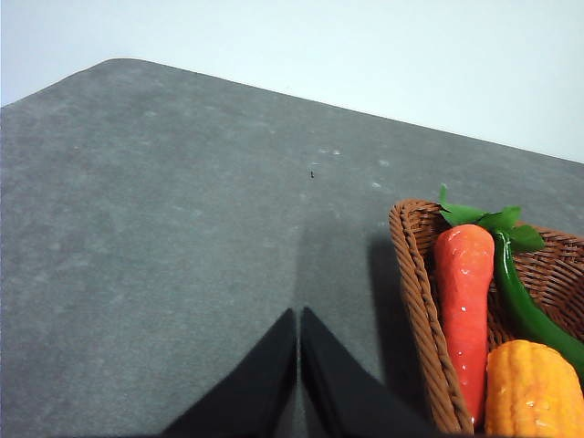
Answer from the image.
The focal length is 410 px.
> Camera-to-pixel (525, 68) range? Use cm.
The depth of pixel (525, 68) is 68.0cm.
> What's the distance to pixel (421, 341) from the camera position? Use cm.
Pixel (421, 341) lies at roughly 21.1cm from the camera.
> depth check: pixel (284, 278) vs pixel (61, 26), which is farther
When pixel (284, 278) and pixel (61, 26) are compared by camera distance, the farther is pixel (61, 26).
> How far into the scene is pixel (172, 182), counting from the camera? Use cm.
From the lens, pixel (172, 182) is about 40.2cm away.
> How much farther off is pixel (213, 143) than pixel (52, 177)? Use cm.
The difference in camera distance, pixel (213, 143) minus pixel (52, 177), is 12.9cm.
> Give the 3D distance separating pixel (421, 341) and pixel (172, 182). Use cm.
Measured point to point, pixel (421, 341) and pixel (172, 182) are 28.3cm apart.
